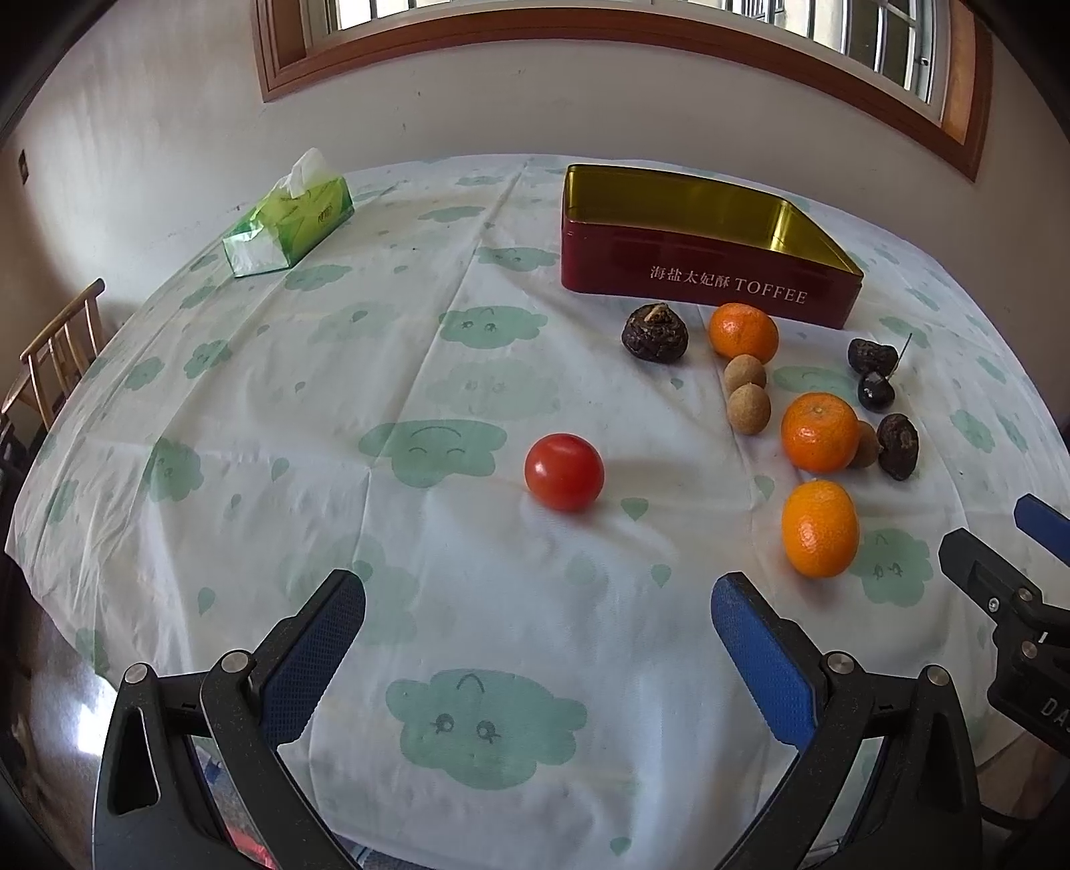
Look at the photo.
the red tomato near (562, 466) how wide 31 millimetres
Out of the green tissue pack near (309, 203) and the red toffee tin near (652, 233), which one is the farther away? the green tissue pack
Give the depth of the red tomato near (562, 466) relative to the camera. 153 millimetres
